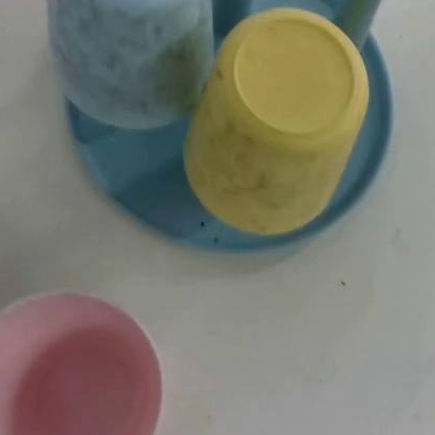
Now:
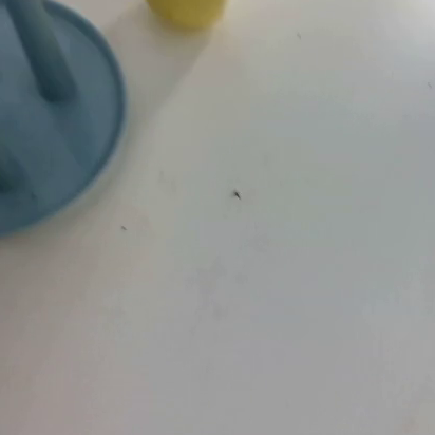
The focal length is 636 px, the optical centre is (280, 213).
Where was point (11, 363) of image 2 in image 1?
[196, 394]
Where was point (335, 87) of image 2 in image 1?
out of view
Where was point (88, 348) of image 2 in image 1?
[272, 406]
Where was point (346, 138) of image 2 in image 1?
out of view
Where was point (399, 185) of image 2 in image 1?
out of view
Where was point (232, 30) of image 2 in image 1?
out of view
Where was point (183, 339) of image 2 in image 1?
[366, 431]
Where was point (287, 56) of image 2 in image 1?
out of view
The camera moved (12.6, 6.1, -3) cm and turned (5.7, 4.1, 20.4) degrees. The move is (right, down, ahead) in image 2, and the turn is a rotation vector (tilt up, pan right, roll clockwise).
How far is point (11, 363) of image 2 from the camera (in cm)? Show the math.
In image 1: (196, 394)
Lens distortion: small
Corrected for the turn = (196, 394) rotated by (-5.7, -4.1, -20.4) degrees = (230, 493)
Parallax in x = 230 − 11 = 219 px
Pixels from centre = 230 − 280 = -50 px
Depth = (focal length × move right − pixels from centre × move ahead) ÷ parallax = (636 × 12.6 − (-50) × (-3)) ÷ 219 = (8013.6 − 150) ÷ 219 = 7863.6 ÷ 219 = 35.9 cm
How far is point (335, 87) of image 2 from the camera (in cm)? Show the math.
In image 1: out of view, so can't triangulate
Depth ≈ 46.6 cm
